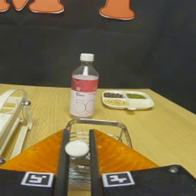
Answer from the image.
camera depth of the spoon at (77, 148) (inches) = 4.5
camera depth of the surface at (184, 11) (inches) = 30.0
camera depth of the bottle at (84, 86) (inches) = 16.5
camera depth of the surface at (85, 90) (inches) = 16.6
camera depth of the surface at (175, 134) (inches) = 16.5
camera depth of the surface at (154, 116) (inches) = 20.6
